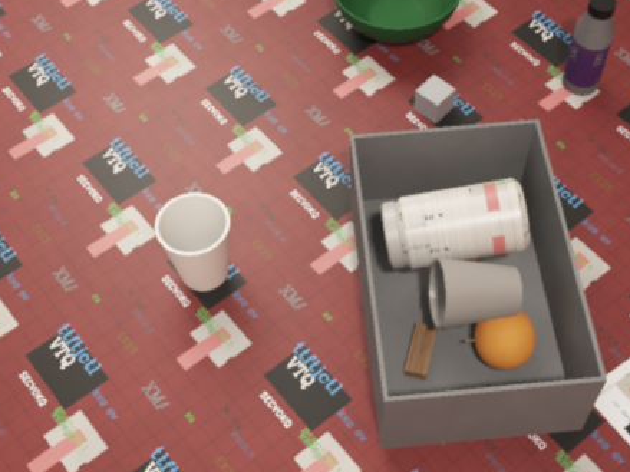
Operator: Distance from camera: which is greater, the cube at (434, 98) or the block at (421, 352)?
Robot: The cube, it's more distant.
Operator: Estimate how far from the lens the cup at (472, 291) is.
Robot: 91.2 cm.
Operator: camera to the spot at pixel (401, 423) distance pls
Robot: 90.4 cm from the camera.
